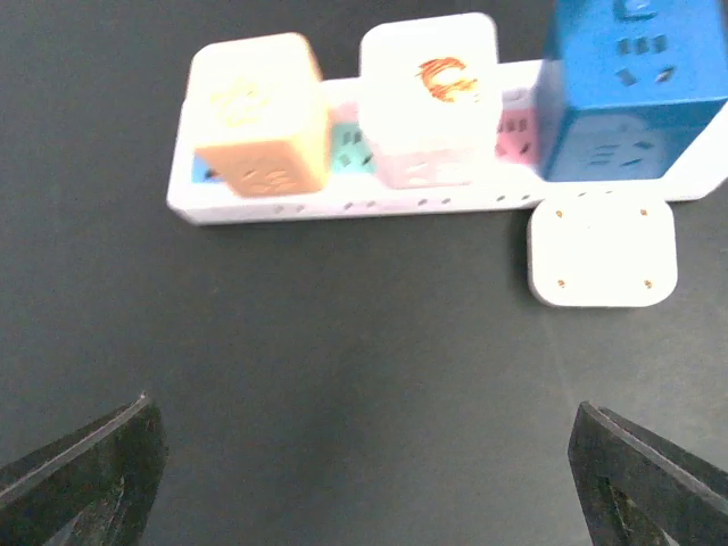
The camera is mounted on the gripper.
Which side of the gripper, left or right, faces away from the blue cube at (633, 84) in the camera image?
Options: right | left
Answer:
left
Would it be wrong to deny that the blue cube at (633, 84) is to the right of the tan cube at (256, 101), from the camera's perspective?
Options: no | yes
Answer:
yes
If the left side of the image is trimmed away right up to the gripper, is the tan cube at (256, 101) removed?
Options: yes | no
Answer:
yes
